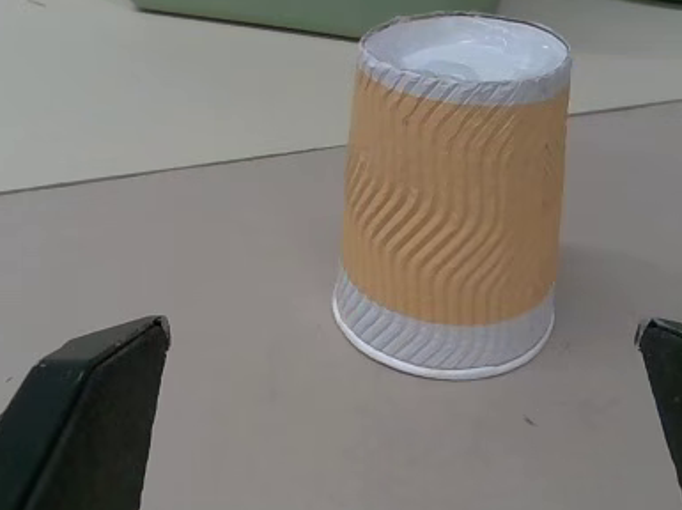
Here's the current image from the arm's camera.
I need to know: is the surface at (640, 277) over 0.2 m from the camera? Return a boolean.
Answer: True
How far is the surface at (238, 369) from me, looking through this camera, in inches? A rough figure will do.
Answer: 8
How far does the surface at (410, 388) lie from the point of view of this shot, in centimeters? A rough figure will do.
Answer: 20
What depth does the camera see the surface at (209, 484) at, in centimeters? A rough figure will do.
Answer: 18
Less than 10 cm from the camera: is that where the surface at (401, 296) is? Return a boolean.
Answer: False
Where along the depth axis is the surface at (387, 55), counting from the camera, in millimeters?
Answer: 182
